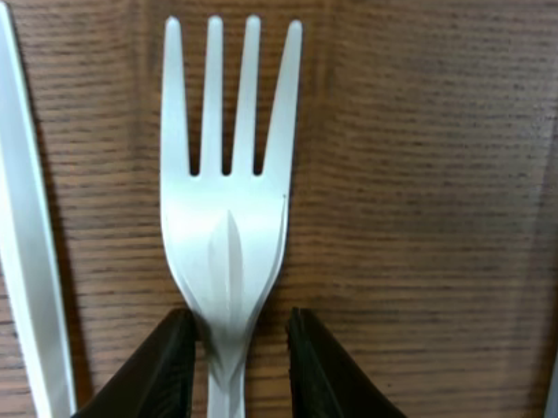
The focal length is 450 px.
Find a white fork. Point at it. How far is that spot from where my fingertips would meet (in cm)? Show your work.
Where the fingertips would meet: pixel (241, 330), depth ~ 9.5 cm
White fork: pixel (222, 211), depth ~ 9.4 cm
Forward = object depth - fingertip depth = 9.4 - 9.5 = -0.1 cm
Right of the fingertips ~ -0.4 cm
Down from the fingertips ~ -2.5 cm
Total distance = sqrt(forward**2 + right**2 + down**2) = sqrt((-0.1)**2 + (-0.4)**2 + (-2.5)**2) = 2.5 cm
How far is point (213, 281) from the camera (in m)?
0.097
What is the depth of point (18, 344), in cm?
10.0
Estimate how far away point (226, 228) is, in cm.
9.5
